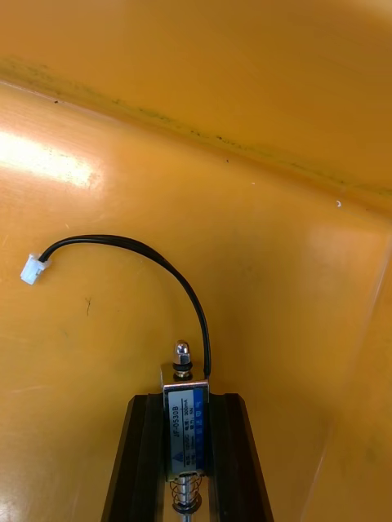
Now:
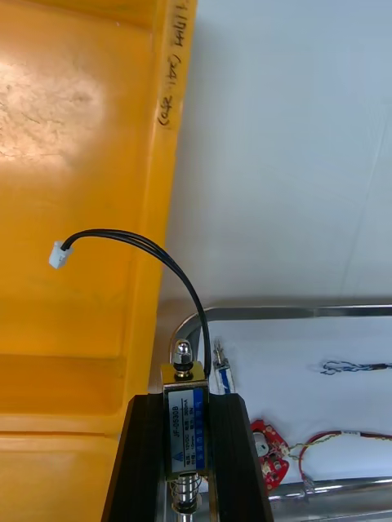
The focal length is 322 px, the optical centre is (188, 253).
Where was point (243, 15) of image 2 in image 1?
out of view
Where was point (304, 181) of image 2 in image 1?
out of view
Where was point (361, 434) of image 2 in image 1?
out of view
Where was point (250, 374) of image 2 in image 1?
out of view
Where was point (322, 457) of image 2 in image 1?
out of view
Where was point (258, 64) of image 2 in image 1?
out of view
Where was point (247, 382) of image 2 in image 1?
out of view
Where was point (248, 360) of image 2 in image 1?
out of view
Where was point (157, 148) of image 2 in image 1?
out of view
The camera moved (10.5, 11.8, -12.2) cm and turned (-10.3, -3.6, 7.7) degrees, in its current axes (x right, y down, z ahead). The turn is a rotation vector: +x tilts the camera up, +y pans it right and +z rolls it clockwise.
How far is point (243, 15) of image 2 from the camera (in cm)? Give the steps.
Match in image 1: out of view, so can't triangulate
Estimated depth ≈ 23.8 cm
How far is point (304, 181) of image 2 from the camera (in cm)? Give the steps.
Match in image 1: out of view, so can't triangulate
Estimated depth ≈ 27.6 cm
